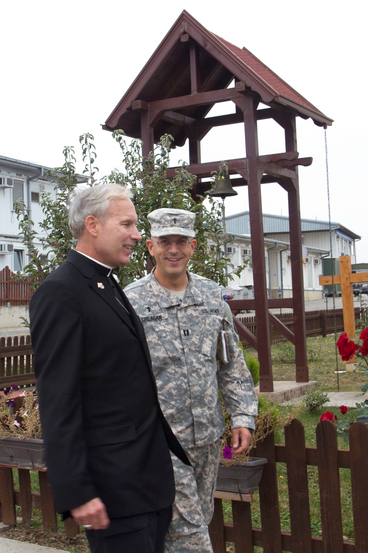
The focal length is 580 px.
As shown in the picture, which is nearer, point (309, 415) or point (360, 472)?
point (360, 472)

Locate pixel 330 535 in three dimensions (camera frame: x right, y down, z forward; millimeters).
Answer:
(855, 1509, 3400)

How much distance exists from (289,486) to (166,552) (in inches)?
42.5

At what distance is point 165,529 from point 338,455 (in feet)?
4.49

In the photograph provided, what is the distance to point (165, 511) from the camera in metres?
2.35

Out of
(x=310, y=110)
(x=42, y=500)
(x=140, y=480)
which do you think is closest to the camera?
(x=140, y=480)

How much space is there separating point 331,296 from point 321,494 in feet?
177

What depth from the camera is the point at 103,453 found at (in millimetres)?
2090

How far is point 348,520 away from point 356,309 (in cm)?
2142

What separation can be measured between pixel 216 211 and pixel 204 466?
101 inches

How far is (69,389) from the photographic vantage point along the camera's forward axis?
2008 mm

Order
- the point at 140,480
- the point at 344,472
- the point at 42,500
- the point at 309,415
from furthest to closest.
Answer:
1. the point at 309,415
2. the point at 344,472
3. the point at 42,500
4. the point at 140,480

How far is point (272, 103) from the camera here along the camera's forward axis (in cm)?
800

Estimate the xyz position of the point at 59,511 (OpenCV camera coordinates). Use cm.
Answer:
(-41, 78, 194)

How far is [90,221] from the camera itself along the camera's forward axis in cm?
235

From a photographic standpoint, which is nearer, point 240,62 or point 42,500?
point 42,500

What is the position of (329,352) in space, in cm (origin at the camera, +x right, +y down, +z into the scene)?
(351, 183, 1409)

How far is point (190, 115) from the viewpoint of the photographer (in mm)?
9227

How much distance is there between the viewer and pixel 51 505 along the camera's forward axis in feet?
14.1

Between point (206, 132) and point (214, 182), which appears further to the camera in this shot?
point (206, 132)

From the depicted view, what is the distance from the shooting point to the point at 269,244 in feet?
142

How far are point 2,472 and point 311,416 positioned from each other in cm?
381

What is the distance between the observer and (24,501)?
4.50 metres
